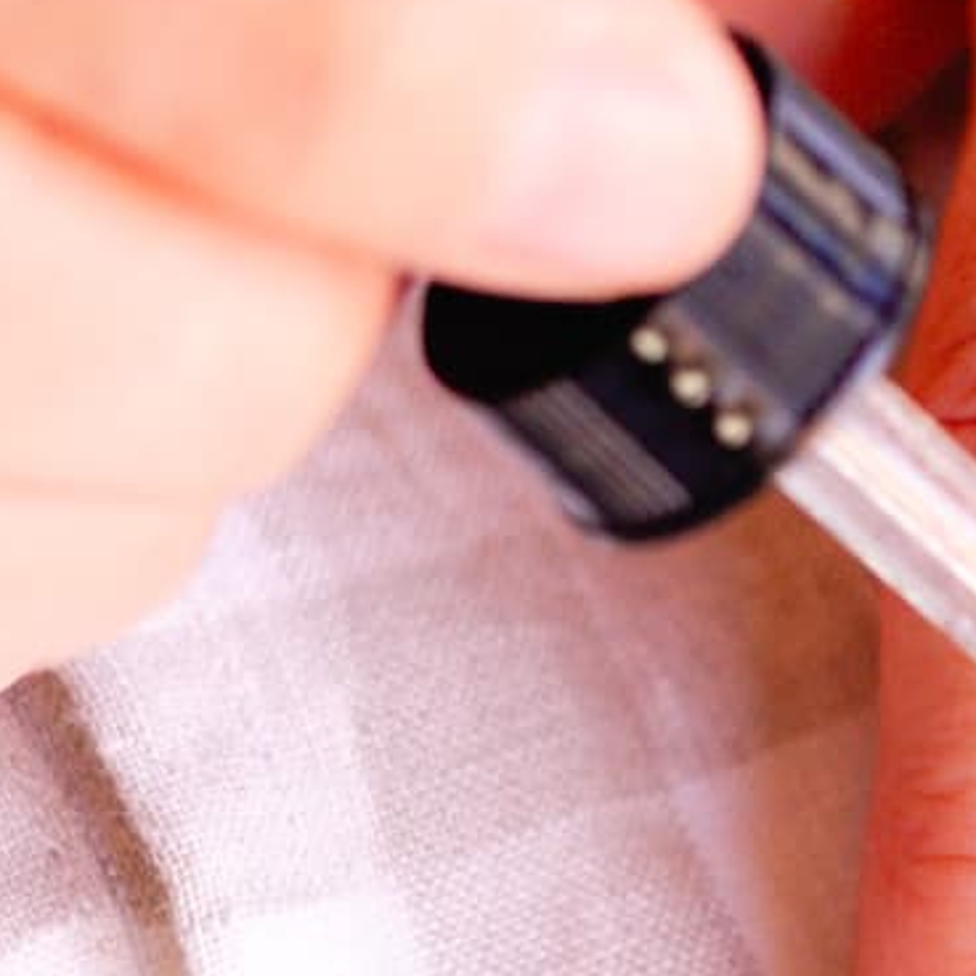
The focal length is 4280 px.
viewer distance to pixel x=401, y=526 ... 277 mm
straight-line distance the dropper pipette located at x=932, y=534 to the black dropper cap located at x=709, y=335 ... 25 mm
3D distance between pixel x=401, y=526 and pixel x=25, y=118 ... 86 mm
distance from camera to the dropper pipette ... 221 mm
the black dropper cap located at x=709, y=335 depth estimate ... 199 mm
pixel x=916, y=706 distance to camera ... 267 mm
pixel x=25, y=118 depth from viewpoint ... 194 mm
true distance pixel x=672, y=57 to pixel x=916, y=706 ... 81 mm
